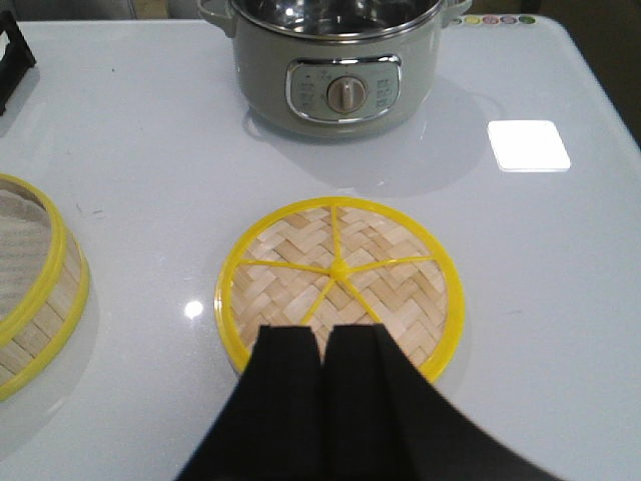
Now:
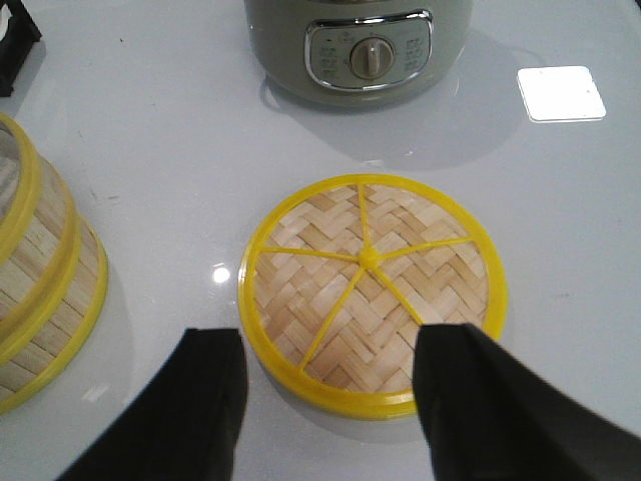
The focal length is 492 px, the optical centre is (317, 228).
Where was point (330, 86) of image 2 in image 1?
[307, 118]
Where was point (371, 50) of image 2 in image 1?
[345, 87]
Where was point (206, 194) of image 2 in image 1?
[188, 212]
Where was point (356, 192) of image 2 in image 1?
[329, 213]
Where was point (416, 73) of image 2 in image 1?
[386, 110]
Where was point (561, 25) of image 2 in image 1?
[518, 76]
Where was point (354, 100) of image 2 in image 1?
[329, 132]
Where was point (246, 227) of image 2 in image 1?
[225, 243]
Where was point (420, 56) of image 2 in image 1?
[389, 95]
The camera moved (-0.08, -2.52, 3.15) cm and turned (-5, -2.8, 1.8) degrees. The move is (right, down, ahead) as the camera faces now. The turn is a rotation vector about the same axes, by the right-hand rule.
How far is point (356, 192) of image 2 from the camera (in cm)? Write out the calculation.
Same point in image 1: (329, 213)
Lens distortion: small
With the camera's turn undone = (329, 213) rotated by (5, 2.8, -1.8) degrees = (352, 169)
Shift in y = 169 - 192 = -23 px
Pixels from centre = 169 - 228 = -59 px
Depth = (focal length * move down - pixels from centre * move ahead) / shift = (492 * (-2.52) - (-59) * 3.15) / (-23) = (-1239.84 - (-185.85)) / (-23) = -1053.99 / (-23) = 45.8 cm
